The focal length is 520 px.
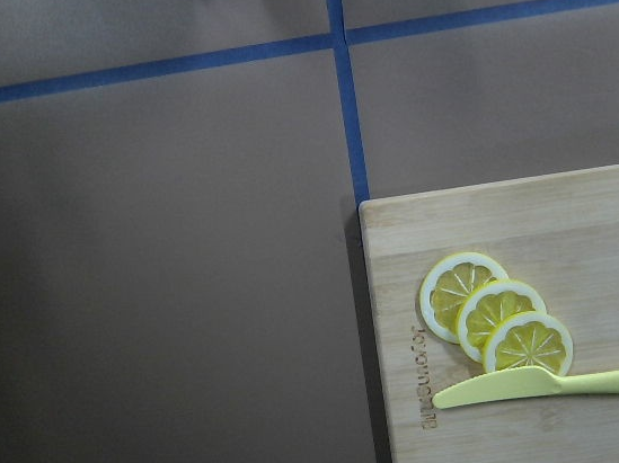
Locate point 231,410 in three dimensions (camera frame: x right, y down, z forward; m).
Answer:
(-0.053, 0.123, 0.360)

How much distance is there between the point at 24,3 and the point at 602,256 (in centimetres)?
40.9

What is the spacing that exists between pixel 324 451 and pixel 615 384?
19.6 centimetres

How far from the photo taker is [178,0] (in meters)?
0.344

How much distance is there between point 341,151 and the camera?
0.347m

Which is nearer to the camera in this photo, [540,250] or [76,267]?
[540,250]

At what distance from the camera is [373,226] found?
0.336 m

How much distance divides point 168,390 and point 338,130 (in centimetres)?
21.1

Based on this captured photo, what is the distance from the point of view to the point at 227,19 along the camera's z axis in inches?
13.56

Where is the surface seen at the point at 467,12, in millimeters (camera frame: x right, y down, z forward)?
(102, -142, 340)

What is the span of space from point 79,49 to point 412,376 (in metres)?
0.306

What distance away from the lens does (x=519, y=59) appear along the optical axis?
0.341m

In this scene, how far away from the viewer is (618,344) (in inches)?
13.22

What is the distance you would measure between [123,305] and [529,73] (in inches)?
12.23

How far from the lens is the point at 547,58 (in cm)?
34.0

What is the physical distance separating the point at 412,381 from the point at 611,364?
0.429 feet

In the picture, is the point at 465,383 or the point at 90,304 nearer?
the point at 465,383

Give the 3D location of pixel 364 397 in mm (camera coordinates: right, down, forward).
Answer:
(38, 113, 356)

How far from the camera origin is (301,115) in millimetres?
347

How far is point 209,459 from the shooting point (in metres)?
0.362
